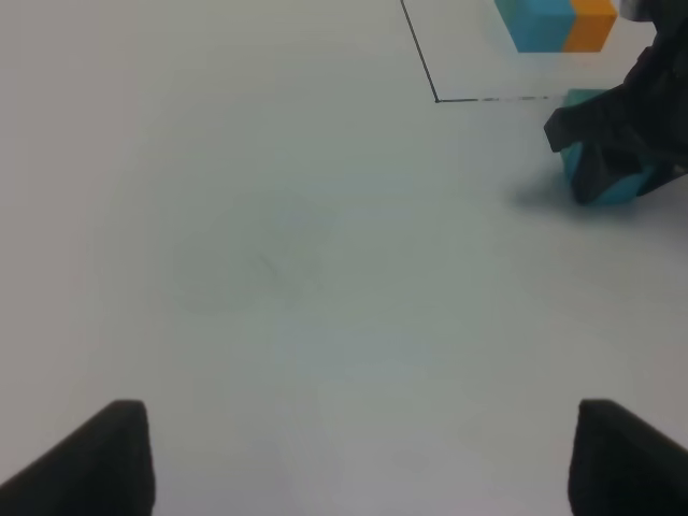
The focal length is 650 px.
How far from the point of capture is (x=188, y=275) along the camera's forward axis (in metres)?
0.406

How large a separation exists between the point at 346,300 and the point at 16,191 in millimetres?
227

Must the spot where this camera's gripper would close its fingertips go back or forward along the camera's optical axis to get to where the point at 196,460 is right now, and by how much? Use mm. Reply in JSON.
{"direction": "forward", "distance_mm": 215}

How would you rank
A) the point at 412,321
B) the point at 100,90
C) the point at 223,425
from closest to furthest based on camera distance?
the point at 223,425 < the point at 412,321 < the point at 100,90

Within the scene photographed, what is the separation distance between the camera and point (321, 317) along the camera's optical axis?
0.398 meters

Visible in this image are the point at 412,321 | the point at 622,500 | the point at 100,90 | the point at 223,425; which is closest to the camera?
the point at 622,500

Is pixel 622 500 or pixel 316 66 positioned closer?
pixel 622 500

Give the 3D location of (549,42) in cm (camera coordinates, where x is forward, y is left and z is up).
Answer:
(57.4, -17.4, 19.2)

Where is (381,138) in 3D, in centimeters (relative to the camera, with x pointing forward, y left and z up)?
(49.7, -2.4, 9.5)

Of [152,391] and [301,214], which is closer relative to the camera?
[152,391]

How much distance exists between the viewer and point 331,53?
551mm

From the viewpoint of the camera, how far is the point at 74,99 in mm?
485

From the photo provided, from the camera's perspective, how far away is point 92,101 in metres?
0.485

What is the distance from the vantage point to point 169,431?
0.346 meters

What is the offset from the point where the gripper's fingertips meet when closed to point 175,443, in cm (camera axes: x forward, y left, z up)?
(22.0, 9.4, -6.5)

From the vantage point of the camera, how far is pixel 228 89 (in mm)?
510

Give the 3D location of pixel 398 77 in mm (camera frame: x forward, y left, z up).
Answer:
(541, -40, 152)

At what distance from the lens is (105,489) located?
101mm

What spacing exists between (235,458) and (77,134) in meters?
0.264

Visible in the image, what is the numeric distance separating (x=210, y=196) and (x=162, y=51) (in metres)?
0.159

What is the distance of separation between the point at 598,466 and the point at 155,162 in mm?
402

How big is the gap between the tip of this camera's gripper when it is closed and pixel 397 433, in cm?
24.6

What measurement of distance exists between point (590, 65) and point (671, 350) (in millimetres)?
284

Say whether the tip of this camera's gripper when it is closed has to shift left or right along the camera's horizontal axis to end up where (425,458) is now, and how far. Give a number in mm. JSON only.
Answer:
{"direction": "right", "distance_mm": 37}

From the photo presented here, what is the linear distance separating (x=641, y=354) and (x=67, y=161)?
1.300 ft

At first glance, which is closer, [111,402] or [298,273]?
[111,402]

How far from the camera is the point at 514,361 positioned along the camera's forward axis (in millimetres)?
395
